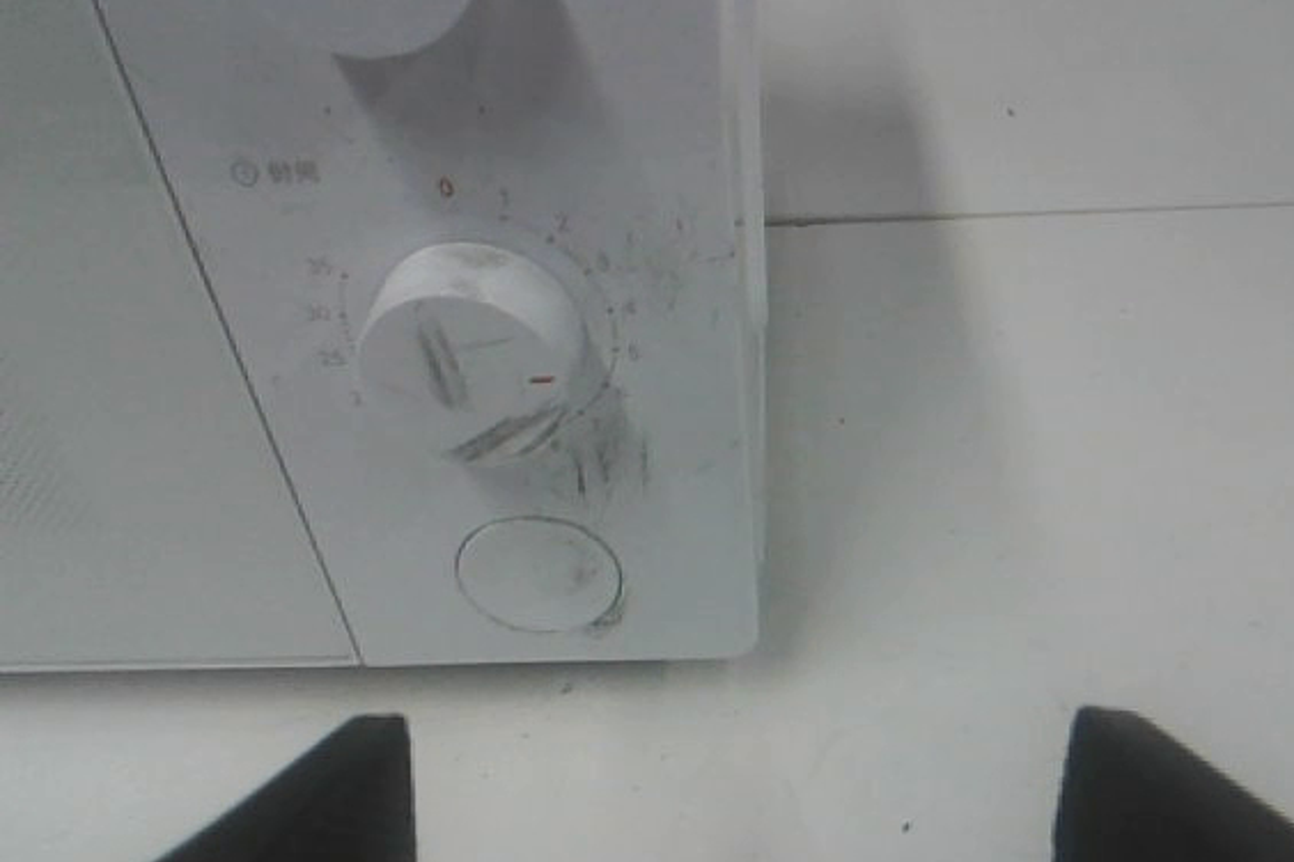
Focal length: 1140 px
[request] Is the round door button's width bigger than 5 cm? Write 1 for yes and 0 for no.
[reply] 0
[request] I want to know how far the timer knob is from the camera. Tell me briefly.
[reply] The depth of the timer knob is 19 cm.
